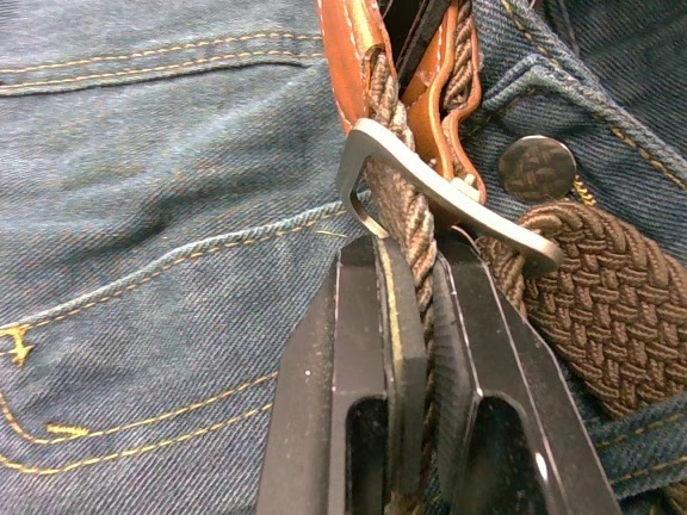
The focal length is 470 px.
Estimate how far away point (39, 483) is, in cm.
9.8
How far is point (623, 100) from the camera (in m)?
0.103
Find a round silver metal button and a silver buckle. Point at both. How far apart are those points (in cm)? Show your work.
Round silver metal button: pixel (537, 166), depth ~ 9.1 cm
Silver buckle: pixel (370, 140), depth ~ 7.6 cm
Offset across the image ~ 3.2 cm
Depth offset = 9.1 - 7.6 = 1.5 cm
Straight-line distance = sqrt(offset across the image**2 + depth offset**2) = sqrt(3.2**2 + 1.5**2) = 3.5 cm
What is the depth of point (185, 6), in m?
0.143
